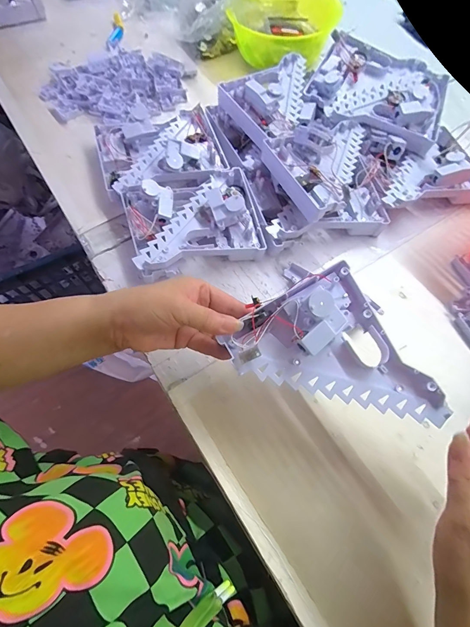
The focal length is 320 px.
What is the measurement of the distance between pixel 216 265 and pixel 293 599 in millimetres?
354

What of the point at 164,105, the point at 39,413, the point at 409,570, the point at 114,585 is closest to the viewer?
the point at 114,585

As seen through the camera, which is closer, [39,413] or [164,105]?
[164,105]

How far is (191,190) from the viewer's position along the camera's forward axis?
0.444 m

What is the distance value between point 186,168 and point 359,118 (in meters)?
0.259

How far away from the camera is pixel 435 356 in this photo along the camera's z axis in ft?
1.193

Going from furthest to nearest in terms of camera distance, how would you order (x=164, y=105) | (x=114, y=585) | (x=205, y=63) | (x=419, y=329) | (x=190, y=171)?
(x=205, y=63)
(x=164, y=105)
(x=190, y=171)
(x=419, y=329)
(x=114, y=585)

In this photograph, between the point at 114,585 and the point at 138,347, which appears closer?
the point at 114,585

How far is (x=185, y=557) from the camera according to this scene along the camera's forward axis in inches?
10.44

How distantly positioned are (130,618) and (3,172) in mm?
1260

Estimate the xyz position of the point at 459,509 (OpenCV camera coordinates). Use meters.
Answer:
(0.157, 0.137, 0.216)

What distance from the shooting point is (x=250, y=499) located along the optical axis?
0.982 ft

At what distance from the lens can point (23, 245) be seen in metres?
1.031

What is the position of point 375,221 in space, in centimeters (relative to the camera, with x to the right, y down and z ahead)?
(18.3, -12.0, 41.8)

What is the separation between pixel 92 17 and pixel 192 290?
754mm

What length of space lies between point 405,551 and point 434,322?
9.66 inches

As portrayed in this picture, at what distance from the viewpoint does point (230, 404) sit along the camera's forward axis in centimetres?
33.9

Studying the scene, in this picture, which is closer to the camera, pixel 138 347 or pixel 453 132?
pixel 138 347

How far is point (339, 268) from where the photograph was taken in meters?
0.294

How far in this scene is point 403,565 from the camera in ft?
0.907

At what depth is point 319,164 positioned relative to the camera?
16.64 inches

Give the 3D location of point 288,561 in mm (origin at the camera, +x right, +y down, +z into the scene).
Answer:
(48, 224, 276)

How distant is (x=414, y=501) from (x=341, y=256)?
11.36 inches
